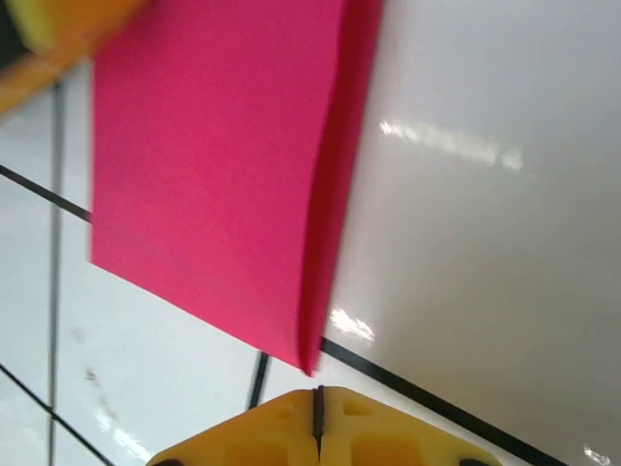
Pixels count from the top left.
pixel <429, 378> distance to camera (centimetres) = 9.7
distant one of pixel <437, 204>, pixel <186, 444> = pixel <437, 204>
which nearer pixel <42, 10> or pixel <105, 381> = pixel <42, 10>
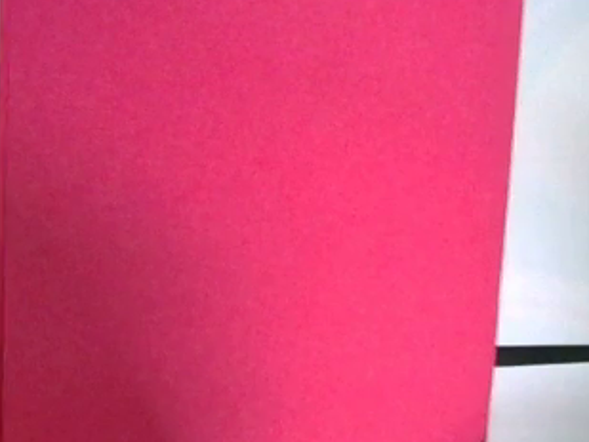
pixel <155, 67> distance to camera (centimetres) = 8.5
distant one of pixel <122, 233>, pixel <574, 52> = pixel <574, 52>
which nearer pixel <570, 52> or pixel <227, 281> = pixel <227, 281>
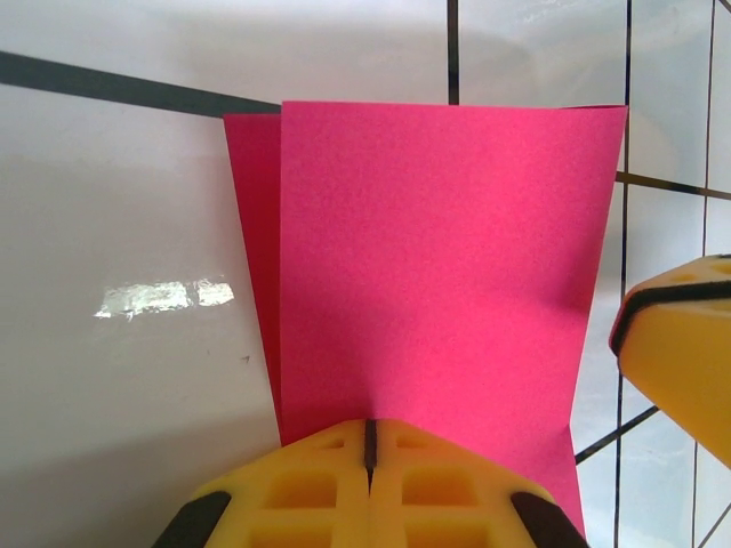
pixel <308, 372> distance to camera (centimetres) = 8.3
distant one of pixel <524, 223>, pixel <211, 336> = pixel <524, 223>
